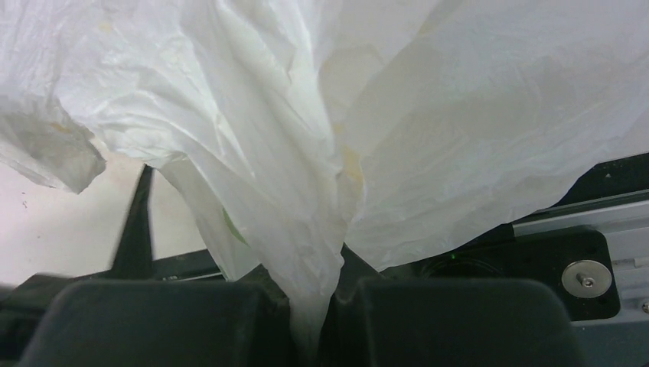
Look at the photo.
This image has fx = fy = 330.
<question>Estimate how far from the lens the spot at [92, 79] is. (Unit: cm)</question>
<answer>About 19.8 centimeters.</answer>
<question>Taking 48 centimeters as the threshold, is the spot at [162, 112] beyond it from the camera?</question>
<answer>No.</answer>
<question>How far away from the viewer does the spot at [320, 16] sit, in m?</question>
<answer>About 0.235 meters.</answer>
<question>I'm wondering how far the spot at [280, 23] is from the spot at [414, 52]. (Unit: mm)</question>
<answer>About 98 millimeters.</answer>
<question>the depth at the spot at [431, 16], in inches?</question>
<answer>About 8.5 inches.</answer>
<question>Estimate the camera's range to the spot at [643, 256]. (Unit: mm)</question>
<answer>About 226 millimeters.</answer>
